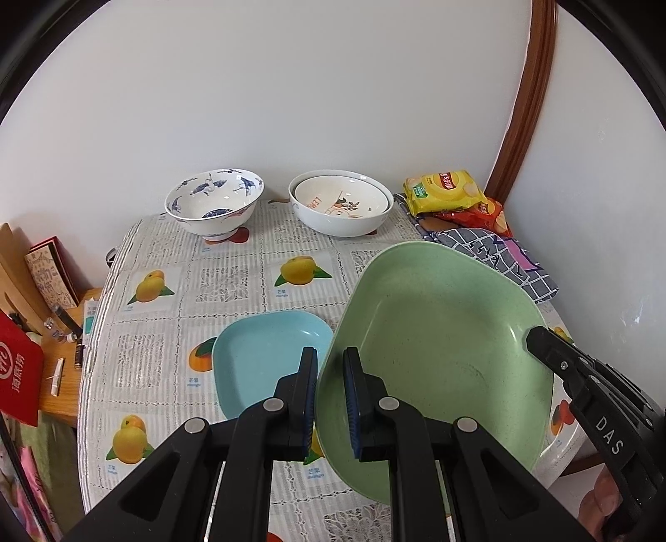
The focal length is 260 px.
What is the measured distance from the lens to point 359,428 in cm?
6.9

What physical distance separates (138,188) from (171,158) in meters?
0.107

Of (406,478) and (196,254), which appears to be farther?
(196,254)

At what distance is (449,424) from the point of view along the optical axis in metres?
0.070

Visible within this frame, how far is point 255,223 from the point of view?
47.0 centimetres

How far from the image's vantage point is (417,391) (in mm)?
132

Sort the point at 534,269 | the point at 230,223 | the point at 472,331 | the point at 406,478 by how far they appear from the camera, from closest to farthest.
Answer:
the point at 406,478, the point at 472,331, the point at 230,223, the point at 534,269

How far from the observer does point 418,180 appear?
51.9 centimetres

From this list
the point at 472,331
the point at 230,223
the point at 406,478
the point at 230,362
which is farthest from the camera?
the point at 230,223

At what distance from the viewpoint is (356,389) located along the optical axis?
83 millimetres

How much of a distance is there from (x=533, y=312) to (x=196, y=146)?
1.881 ft

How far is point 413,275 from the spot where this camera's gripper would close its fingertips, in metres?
0.074

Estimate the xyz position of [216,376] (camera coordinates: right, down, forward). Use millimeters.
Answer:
(-118, 90, 240)

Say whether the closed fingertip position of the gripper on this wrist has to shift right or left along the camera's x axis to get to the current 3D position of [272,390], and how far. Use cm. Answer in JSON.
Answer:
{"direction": "left", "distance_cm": 6.3}

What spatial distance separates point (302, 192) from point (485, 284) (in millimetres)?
412

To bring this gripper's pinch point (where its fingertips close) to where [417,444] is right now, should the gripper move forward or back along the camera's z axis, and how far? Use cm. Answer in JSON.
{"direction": "back", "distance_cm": 7.3}

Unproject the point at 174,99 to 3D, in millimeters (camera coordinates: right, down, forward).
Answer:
(-291, -360, 314)

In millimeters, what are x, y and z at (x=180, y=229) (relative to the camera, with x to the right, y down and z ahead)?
(-295, -120, 438)

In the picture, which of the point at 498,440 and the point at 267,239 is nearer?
the point at 498,440

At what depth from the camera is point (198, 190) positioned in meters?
0.434

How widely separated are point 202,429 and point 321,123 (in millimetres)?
539

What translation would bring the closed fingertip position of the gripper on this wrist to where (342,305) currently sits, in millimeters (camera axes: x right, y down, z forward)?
(20, -13, 234)

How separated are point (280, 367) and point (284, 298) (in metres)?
0.108

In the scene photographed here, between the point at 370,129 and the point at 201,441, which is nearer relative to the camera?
the point at 201,441

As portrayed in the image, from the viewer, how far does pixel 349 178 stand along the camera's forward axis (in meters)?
0.513

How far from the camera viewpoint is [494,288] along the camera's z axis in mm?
147

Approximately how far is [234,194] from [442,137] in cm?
51.3
